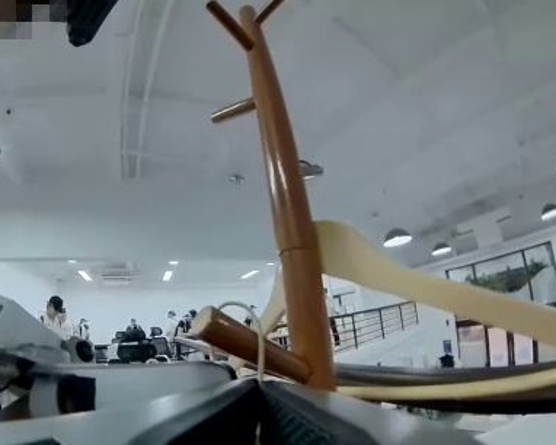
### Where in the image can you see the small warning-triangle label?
I don't see a small warning-triangle label.

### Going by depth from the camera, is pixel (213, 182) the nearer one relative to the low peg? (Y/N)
N.

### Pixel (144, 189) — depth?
That's 2.98 m.

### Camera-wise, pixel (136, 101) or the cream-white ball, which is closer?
There isn't a cream-white ball in this view.

